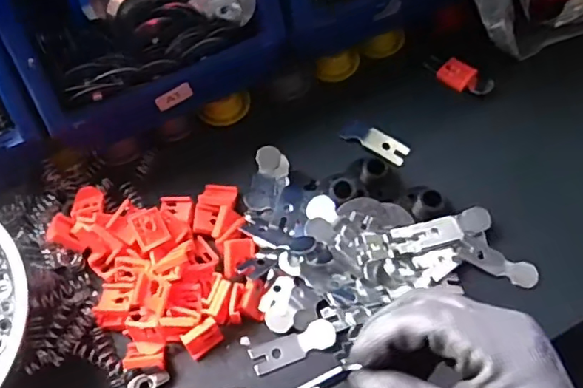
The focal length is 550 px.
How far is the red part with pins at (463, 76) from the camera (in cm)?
49.1
